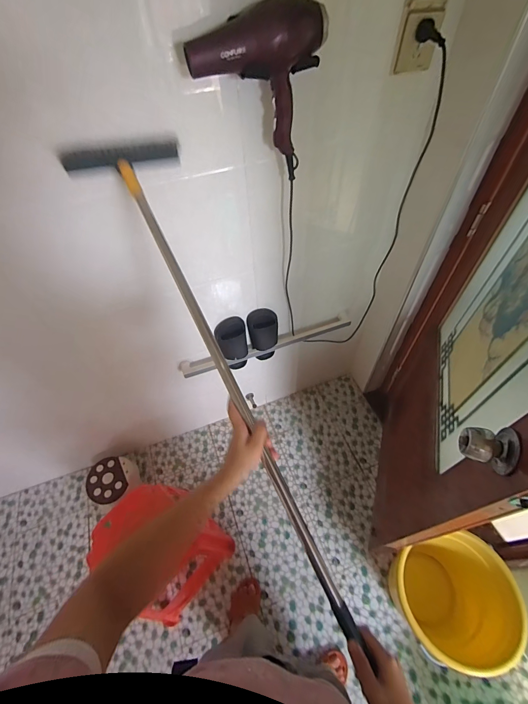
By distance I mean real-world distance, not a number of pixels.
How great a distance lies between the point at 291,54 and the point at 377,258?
0.663 m

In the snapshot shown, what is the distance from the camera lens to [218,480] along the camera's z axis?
0.439 m

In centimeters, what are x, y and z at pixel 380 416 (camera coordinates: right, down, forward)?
(59.3, 33.1, 159.7)

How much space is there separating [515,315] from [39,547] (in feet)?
6.170

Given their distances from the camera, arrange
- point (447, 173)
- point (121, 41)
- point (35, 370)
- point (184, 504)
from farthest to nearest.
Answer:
point (35, 370) > point (447, 173) > point (121, 41) > point (184, 504)

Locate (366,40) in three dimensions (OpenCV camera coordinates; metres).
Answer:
(0.298, -0.900, 0.904)

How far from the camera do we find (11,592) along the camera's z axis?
4.212ft

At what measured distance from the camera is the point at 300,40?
51.9 centimetres

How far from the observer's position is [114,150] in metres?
0.594

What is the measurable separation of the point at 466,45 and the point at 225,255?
2.301ft

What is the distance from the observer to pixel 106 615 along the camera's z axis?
337 millimetres

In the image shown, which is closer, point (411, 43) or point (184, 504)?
point (184, 504)

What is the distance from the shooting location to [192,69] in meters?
0.516

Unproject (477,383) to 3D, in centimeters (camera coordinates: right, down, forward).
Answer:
(46.2, 6.8, 67.4)

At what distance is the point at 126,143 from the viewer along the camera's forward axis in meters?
0.615

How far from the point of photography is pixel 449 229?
0.946 m

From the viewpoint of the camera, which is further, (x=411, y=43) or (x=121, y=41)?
(x=411, y=43)

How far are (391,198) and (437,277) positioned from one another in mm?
345

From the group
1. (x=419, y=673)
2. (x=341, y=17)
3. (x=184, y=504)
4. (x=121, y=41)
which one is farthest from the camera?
(x=419, y=673)

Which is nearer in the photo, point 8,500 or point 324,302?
point 324,302

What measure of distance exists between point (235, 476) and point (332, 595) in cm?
22.1

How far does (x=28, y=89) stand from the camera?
1.764 ft

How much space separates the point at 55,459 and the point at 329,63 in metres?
1.976
